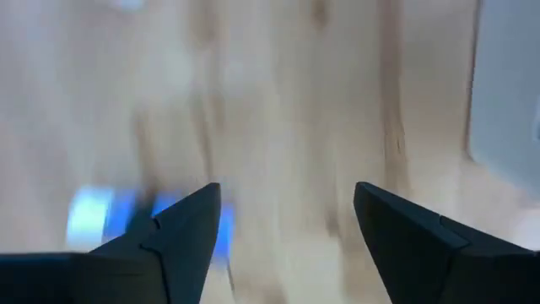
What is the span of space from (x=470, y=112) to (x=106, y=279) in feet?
0.707

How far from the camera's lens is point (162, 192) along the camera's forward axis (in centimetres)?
19.0

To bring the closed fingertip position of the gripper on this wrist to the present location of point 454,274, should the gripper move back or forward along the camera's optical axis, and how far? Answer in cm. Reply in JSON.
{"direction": "back", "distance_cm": 4.9}

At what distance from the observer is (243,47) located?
0.166 m

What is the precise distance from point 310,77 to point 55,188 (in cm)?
18.8

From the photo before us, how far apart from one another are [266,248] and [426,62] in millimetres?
167

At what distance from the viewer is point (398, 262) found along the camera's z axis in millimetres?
80

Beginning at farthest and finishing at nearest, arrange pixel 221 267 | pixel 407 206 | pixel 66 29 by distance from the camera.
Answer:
pixel 221 267 → pixel 66 29 → pixel 407 206

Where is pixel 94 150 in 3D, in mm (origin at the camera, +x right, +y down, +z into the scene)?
(-115, 1, 181)

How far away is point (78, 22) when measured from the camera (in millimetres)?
160

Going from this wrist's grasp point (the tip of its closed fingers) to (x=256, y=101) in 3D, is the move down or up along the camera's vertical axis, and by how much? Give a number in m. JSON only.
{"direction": "up", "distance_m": 0.049}

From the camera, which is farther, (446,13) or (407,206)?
(446,13)

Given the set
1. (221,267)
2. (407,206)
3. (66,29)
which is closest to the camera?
(407,206)

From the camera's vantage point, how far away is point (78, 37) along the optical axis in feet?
0.531

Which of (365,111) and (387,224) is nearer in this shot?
(387,224)

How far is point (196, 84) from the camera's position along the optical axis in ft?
0.562

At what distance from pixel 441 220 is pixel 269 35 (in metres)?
0.135

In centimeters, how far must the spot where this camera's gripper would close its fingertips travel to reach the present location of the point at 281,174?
8.0

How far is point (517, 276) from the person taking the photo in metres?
0.047

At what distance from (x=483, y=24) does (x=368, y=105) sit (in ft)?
0.257

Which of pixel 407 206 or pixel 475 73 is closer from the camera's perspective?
pixel 407 206

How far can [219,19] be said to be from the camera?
6.36 inches

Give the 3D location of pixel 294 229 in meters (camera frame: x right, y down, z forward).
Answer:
(0.019, 0.058, 0.201)

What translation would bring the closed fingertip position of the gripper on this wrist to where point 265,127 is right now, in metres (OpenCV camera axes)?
(-0.013, -0.033, 0.071)

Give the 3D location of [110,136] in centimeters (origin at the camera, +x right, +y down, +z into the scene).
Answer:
(-10.3, -0.9, 17.8)

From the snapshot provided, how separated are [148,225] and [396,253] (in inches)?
2.79

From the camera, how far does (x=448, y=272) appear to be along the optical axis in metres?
0.062
